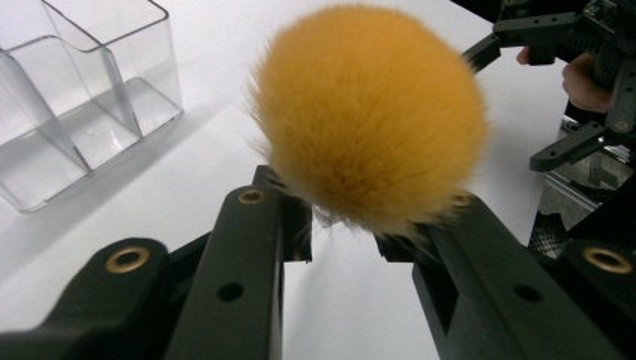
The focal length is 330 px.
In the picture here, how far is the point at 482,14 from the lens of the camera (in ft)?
1.793

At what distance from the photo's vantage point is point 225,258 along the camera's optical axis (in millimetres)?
63

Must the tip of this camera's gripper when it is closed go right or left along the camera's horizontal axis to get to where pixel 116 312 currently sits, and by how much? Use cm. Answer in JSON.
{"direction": "left", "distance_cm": 3.6}

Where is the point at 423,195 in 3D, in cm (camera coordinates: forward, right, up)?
(7.2, 2.3, -0.3)

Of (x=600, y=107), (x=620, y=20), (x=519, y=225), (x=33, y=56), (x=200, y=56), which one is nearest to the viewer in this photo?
(x=33, y=56)

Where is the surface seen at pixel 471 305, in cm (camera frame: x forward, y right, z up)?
(5.9, 2.8, -2.3)

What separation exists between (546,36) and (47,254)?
35.8 centimetres

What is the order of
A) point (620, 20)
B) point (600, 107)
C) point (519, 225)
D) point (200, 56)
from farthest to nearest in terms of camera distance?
1. point (200, 56)
2. point (519, 225)
3. point (600, 107)
4. point (620, 20)

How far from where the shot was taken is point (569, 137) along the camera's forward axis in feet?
0.669

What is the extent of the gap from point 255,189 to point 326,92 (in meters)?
0.033

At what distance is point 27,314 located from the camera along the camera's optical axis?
0.175 meters

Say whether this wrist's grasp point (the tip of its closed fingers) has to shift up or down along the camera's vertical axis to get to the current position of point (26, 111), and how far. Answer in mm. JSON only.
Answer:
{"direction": "up", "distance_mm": 30}

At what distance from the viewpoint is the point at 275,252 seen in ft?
0.216

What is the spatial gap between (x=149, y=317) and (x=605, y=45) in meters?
0.289

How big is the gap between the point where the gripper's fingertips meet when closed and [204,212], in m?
0.149

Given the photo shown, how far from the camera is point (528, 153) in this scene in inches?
13.37

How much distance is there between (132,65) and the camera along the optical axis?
0.197 metres

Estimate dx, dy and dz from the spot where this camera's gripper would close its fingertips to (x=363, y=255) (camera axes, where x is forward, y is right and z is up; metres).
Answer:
(0.127, 0.028, -0.059)

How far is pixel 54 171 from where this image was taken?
0.717ft

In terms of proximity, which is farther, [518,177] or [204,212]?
[518,177]

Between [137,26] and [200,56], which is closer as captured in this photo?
[137,26]

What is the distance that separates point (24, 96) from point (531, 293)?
21.5 cm

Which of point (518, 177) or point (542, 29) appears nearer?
point (542, 29)

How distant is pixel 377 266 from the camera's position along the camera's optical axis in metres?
0.233

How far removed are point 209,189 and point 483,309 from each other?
0.212 meters

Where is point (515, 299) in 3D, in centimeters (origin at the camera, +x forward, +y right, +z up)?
(5.4, 3.3, -2.0)

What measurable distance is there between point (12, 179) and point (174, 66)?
12.7 cm
